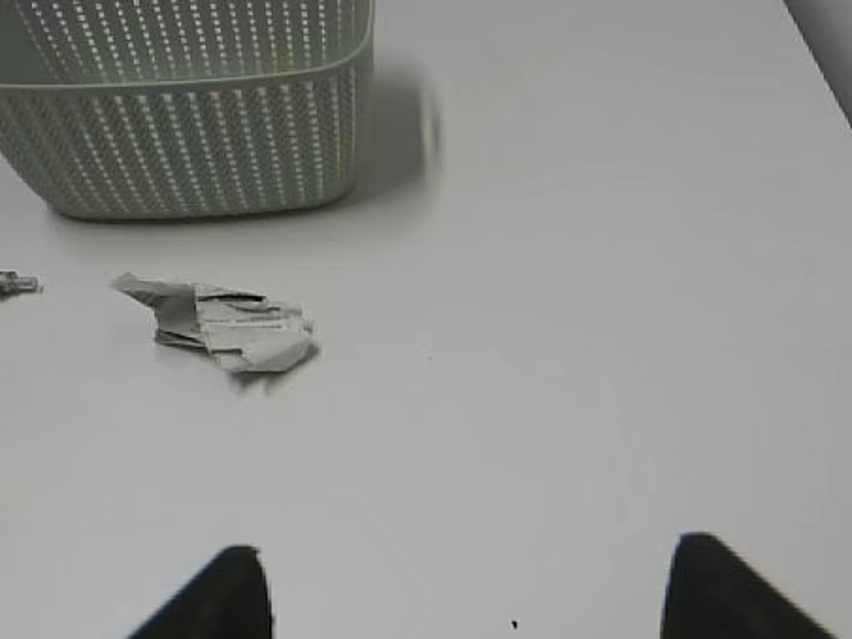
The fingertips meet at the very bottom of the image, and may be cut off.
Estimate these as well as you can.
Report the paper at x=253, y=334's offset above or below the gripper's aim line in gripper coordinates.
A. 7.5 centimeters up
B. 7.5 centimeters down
B.
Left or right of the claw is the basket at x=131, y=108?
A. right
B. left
B.
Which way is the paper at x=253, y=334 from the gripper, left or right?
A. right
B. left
B.
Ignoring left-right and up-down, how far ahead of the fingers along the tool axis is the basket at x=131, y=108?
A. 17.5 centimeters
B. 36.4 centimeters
B.
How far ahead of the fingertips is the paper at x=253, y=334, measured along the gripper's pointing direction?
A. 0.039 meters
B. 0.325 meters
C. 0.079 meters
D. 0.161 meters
B.
